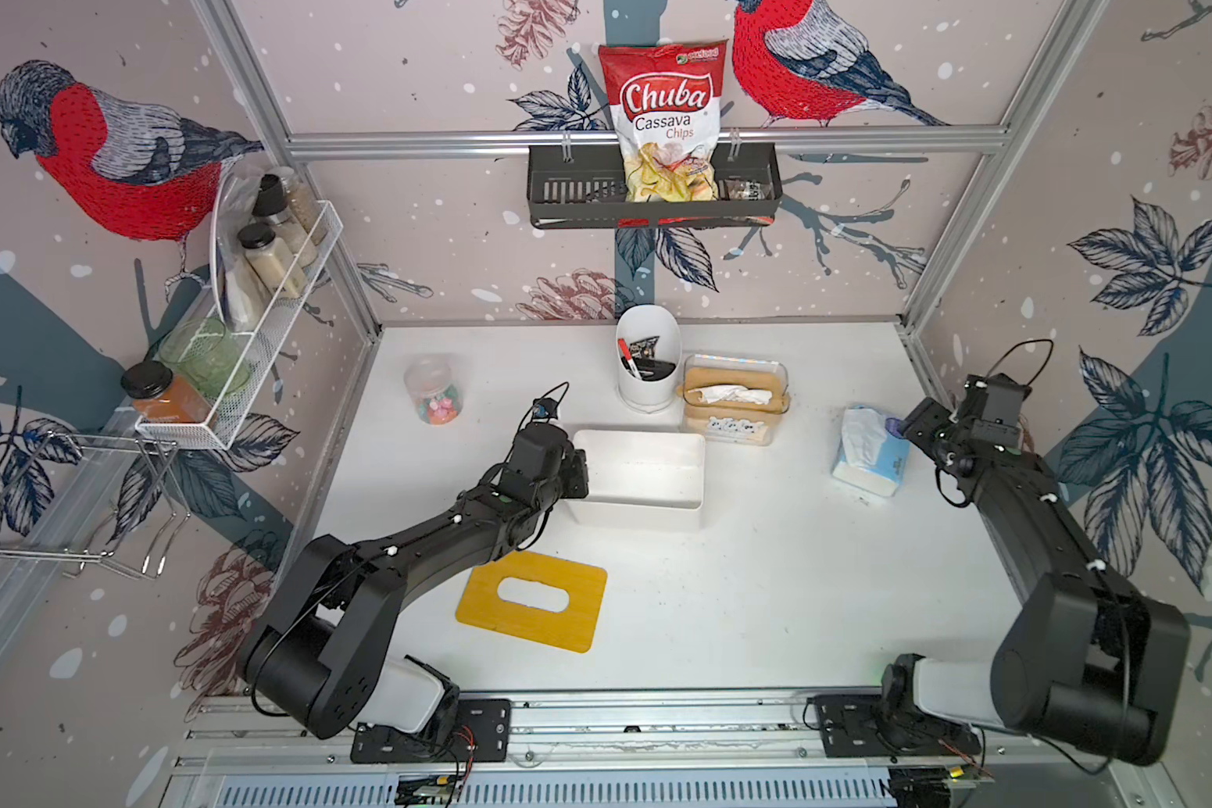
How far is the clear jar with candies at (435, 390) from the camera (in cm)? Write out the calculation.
Real size ~ 14.0 cm
Edges: (420, 356), (450, 425)
Apparent size = sqrt((450 - 420)**2 + (425 - 356)**2) = 75 px
Focal length ~ 570 px
Depth = focal length * real size / apparent size = 570 * 14.0 / 75 = 106.4 cm
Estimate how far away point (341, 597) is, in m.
0.487
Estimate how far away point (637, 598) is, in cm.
86.5
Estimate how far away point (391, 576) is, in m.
0.466
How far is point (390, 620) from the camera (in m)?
0.452
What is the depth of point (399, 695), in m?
0.569
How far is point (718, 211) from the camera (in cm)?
91.7
